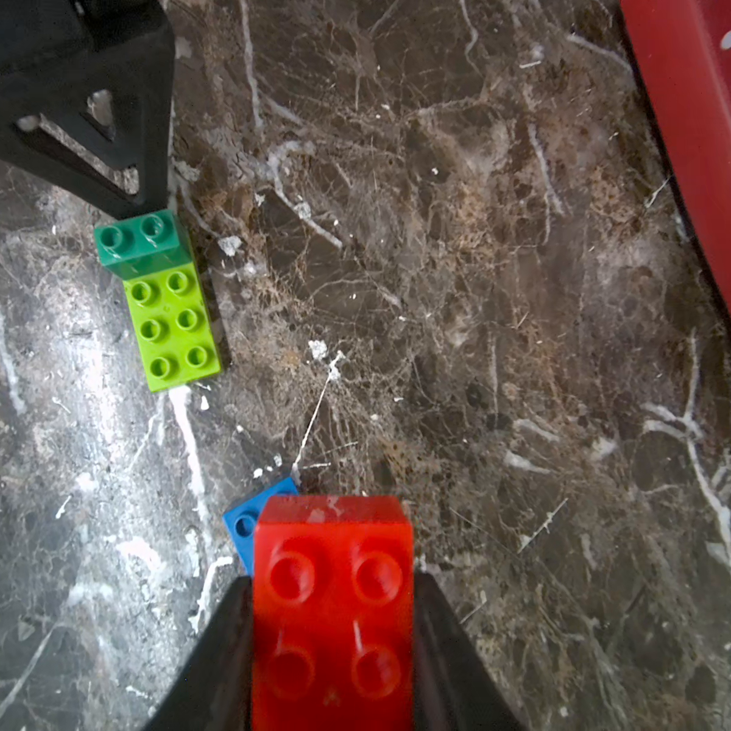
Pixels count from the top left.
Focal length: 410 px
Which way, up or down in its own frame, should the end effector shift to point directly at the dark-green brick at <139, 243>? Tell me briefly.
Go up.

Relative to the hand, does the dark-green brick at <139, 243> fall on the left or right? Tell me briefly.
My answer: left.

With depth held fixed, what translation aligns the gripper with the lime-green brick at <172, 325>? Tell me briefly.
Move 7.2 cm left and 2.2 cm up.

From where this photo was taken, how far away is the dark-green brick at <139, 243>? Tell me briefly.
That's 16.5 cm.

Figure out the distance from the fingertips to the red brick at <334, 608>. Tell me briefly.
1.8 cm from the fingertips.

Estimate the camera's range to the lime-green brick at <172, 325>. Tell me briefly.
I'd estimate 17.8 cm.

